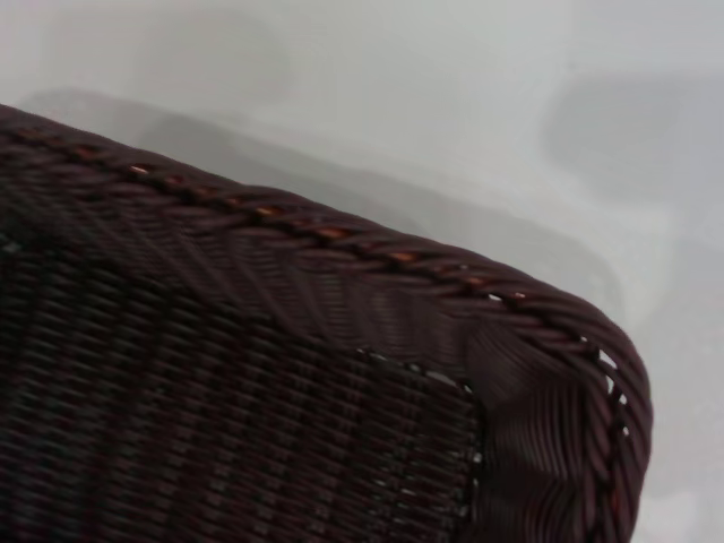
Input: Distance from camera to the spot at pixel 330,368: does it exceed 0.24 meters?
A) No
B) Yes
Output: B
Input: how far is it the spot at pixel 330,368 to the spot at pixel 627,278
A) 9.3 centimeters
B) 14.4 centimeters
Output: B
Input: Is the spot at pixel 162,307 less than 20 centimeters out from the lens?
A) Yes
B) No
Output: B
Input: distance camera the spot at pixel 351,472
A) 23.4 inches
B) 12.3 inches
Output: B
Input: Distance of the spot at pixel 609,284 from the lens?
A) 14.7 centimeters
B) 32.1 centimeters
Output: B
